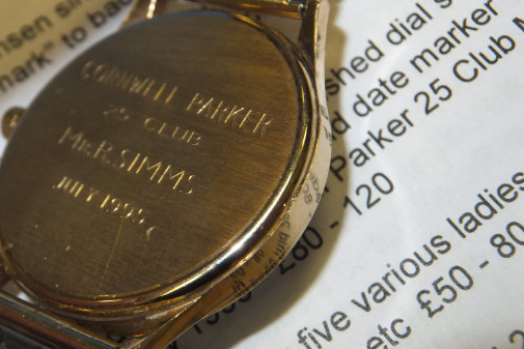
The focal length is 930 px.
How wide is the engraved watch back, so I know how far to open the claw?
The estimated width of the engraved watch back is 0.030 m.

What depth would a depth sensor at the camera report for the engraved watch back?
The camera sees the engraved watch back at a depth of 0.077 m.

